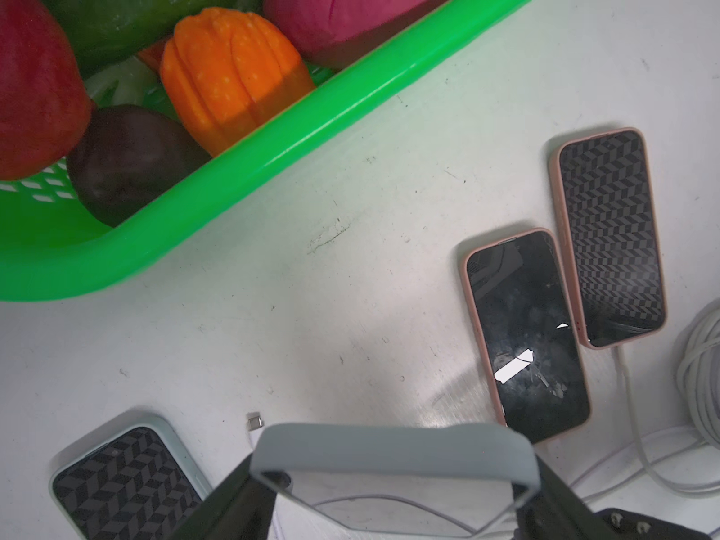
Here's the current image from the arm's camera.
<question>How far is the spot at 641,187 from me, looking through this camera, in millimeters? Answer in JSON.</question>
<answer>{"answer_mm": 226}</answer>
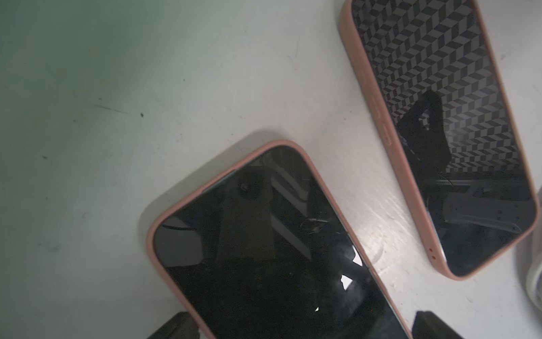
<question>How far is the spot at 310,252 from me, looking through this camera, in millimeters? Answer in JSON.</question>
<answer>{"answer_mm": 108}</answer>
